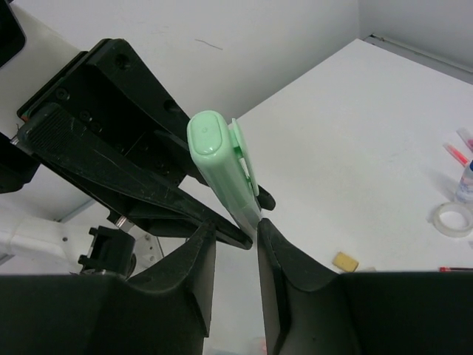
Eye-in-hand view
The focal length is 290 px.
### What is the Euclidean distance from the gripper fingertips to the pale green marker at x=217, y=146?
0.063 m.

